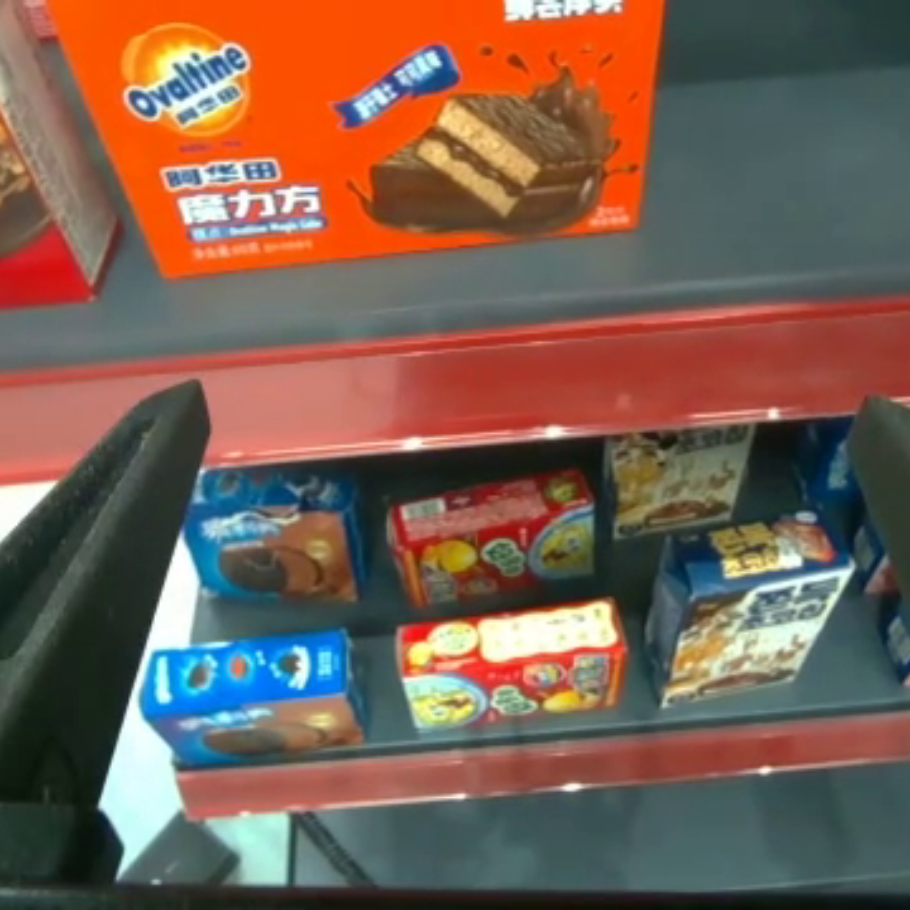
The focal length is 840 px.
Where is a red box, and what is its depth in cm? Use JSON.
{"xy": [494, 539], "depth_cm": 58.9}
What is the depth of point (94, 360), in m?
0.274
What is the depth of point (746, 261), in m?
0.281
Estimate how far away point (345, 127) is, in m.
0.251
